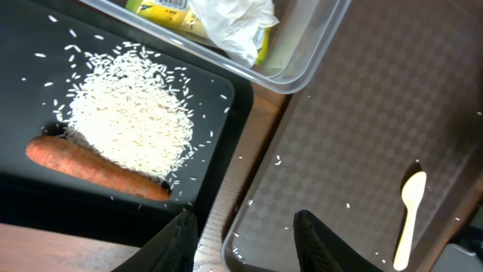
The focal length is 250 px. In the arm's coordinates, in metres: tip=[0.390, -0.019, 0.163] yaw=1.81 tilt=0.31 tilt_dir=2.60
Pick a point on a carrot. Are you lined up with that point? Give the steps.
Carrot: pixel (57, 154)
Going straight down, the gripper lands at: (207, 131)
Offset right in the image ~ -0.129 m
Offset up in the image ~ -0.011 m
Image right, in the arm's axes = (cos(yaw), sin(yaw)) = (cos(1.81), sin(1.81)) = (-0.237, 0.972)
Image up, in the arm's axes = (-sin(yaw), cos(yaw)) = (-0.972, -0.237)
Move = offset right * image right + offset up * image up = -0.129 * (-0.237, 0.972) + (-0.011) * (-0.972, -0.237) = (0.041, -0.123) m
Goal = tip + move = (0.390, -0.019) + (0.041, -0.123) = (0.431, -0.142) m
Length of the move = sqrt(0.041**2 + (-0.123)**2) = 0.130 m
Lined up (within 0.02 m)? 0.130 >= 0.02, so no
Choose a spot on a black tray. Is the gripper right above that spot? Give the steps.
Black tray: pixel (68, 208)
Going straight down, the gripper lands at: (207, 131)
Offset right in the image ~ -0.138 m
Offset up in the image ~ -0.071 m
Image right, in the arm's axes = (cos(yaw), sin(yaw)) = (cos(1.81), sin(1.81)) = (-0.237, 0.972)
Image up, in the arm's axes = (-sin(yaw), cos(yaw)) = (-0.972, -0.237)
Move = offset right * image right + offset up * image up = -0.138 * (-0.237, 0.972) + (-0.071) * (-0.972, -0.237) = (0.102, -0.117) m
Goal = tip + move = (0.390, -0.019) + (0.102, -0.117) = (0.492, -0.136) m
Length of the move = sqrt(0.102**2 + (-0.117)**2) = 0.155 m
Lined up (within 0.02 m)? 0.155 >= 0.02, so no
